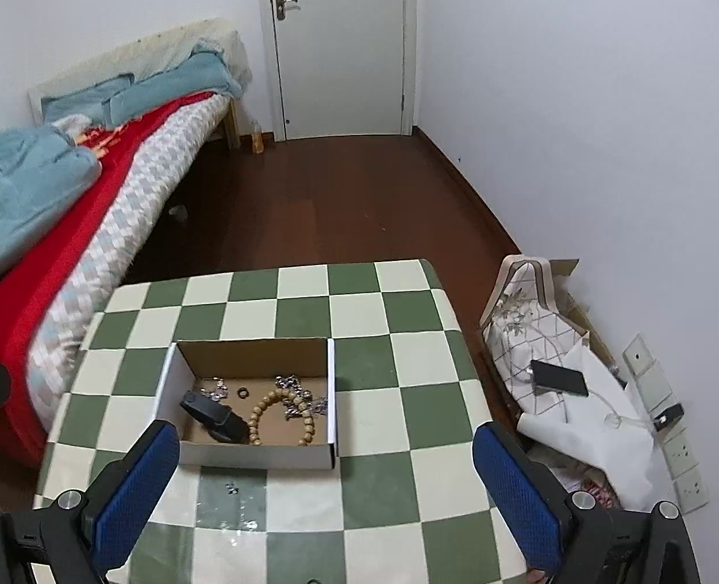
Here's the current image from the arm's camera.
<question>Identify the one closer to the camera: the spot at (248, 549) or the spot at (101, 353).</question>
<answer>spot at (248, 549)</answer>
<question>What's the spatial distance between the spot at (248, 549) and the spot at (101, 353), in cm? Digits only.</question>
<answer>35.3</answer>
<question>What's the distance to the spot at (32, 212) from the camera position, in cm? Digits only.</question>
<answer>52.9</answer>
